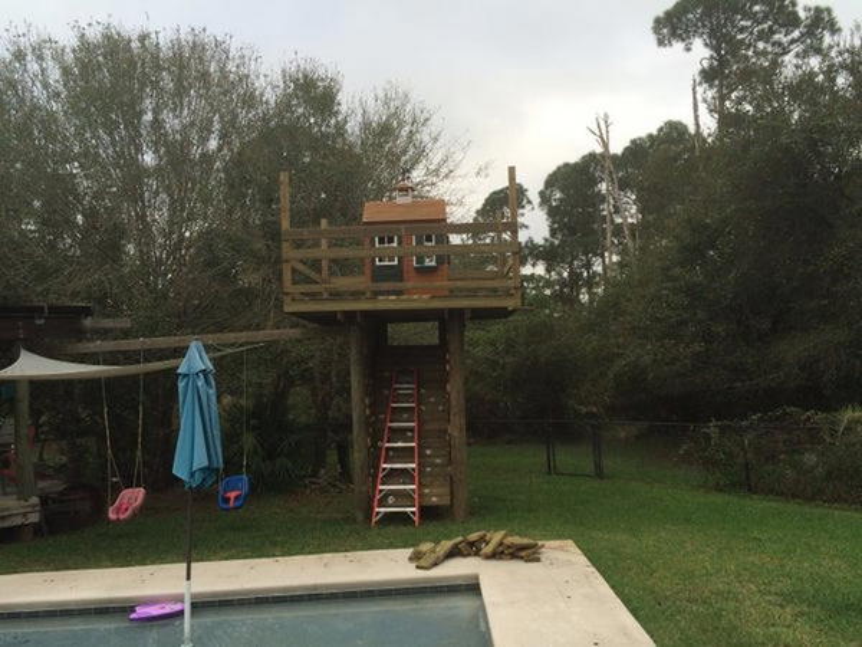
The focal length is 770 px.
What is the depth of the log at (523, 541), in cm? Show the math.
Edges: (503, 539), (540, 546)
True size ≈ 38.1 cm
Size in the image = sqrt((540 - 503)^2 + (546 - 539)^2) = 38 px
Distance from the camera = focal length * true size / size in the image = 770 * 38.1 / 38 = 772.0 cm
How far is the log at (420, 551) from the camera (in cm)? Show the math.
Edges: (408, 561), (435, 542)
True size ≈ 34.0 cm
Size in the image = sqrt((435 - 408)^2 + (561 - 542)^2) = 33 px
Distance from the camera = focal length * true size / size in the image = 770 * 34.0 / 33 = 793.3 cm
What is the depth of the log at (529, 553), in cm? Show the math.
Edges: (515, 556), (540, 553)
True size ≈ 25.5 cm
Size in the image = sqrt((540 - 515)^2 + (556 - 553)^2) = 25 px
Distance from the camera = focal length * true size / size in the image = 770 * 25.5 / 25 = 785.4 cm
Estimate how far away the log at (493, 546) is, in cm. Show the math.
Edges: (503, 530), (483, 559)
True size ≈ 35.7 cm
Size in the image = sqrt((503 - 483)^2 + (559 - 530)^2) = 35 px
Distance from the camera = focal length * true size / size in the image = 770 * 35.7 / 35 = 785.4 cm
